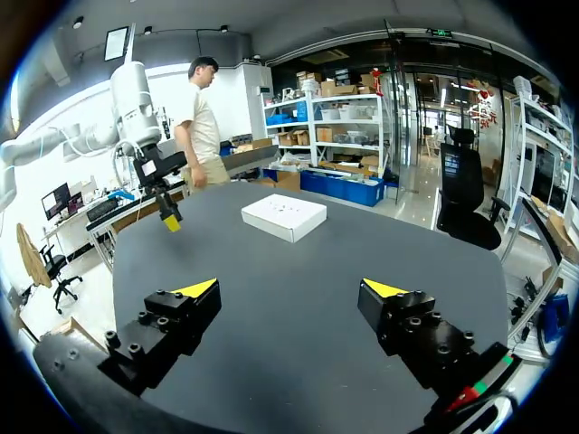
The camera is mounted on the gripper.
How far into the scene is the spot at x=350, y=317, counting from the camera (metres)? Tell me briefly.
The distance between the lens and the spot at x=350, y=317 is 0.242 m.
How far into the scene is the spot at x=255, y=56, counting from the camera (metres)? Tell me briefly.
The distance between the lens and the spot at x=255, y=56 is 2.764 m.
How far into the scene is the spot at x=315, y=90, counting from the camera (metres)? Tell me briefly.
The distance between the lens and the spot at x=315, y=90 is 2.607 m.
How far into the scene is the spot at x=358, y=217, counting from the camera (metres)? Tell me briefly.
The distance between the lens and the spot at x=358, y=217 is 0.507 m.
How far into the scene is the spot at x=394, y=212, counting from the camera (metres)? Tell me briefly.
The distance between the lens and the spot at x=394, y=212 is 2.074 m.
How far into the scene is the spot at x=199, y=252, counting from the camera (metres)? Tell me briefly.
The distance between the lens and the spot at x=199, y=252 is 0.427 m.
